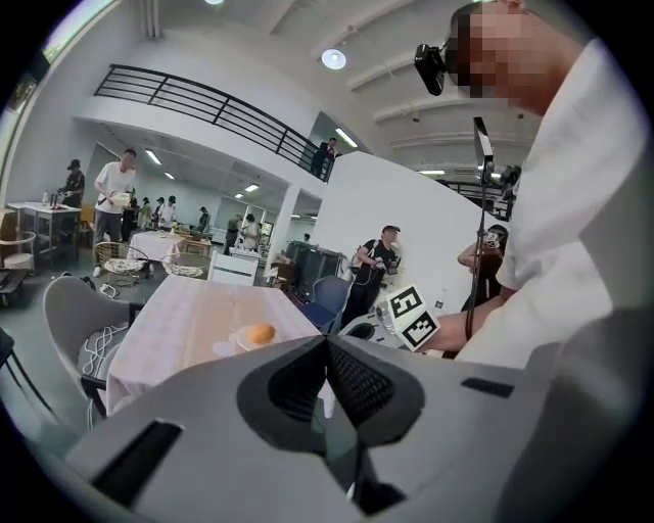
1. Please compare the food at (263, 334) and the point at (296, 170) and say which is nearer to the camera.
the food at (263, 334)
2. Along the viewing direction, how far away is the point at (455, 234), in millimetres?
1904 millimetres
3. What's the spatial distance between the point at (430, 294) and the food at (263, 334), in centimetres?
237.0 centimetres
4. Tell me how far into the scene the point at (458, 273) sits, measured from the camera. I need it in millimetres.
1814 millimetres
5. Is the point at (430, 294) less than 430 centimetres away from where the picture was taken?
yes
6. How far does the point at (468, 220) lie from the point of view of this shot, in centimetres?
177.7 centimetres
